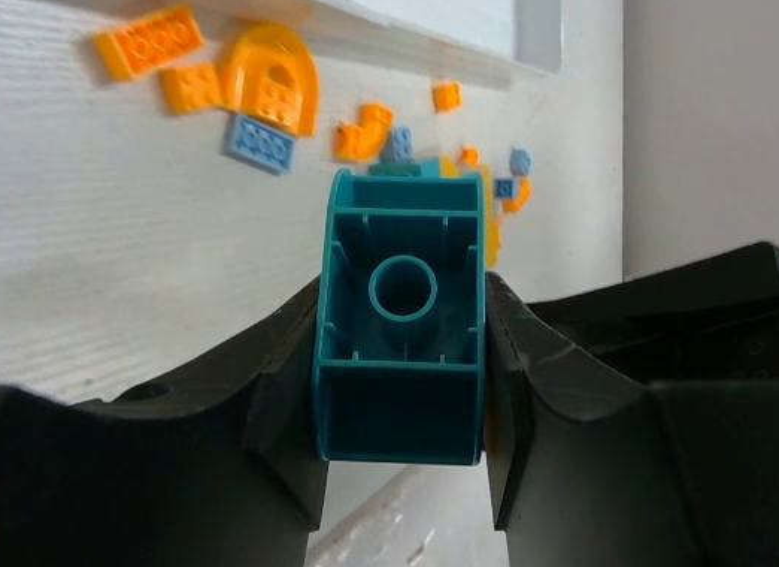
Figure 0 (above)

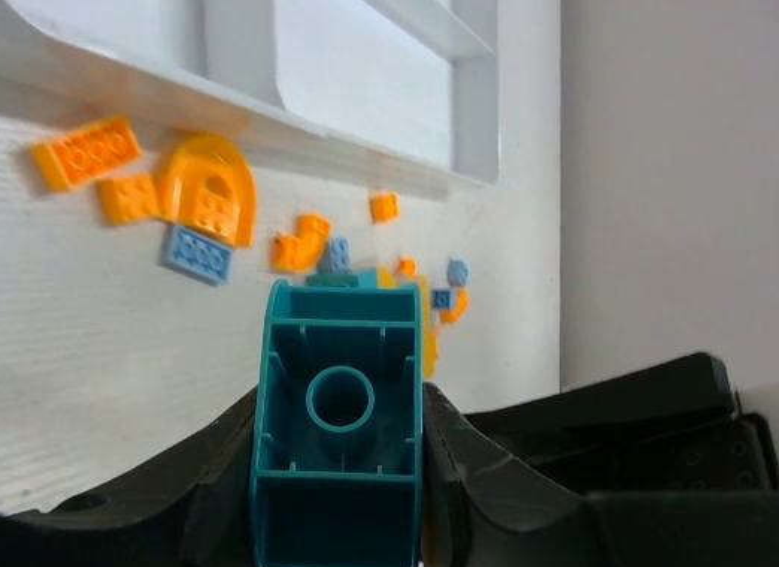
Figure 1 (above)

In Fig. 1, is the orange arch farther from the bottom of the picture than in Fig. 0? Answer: no
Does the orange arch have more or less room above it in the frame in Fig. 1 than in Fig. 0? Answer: more
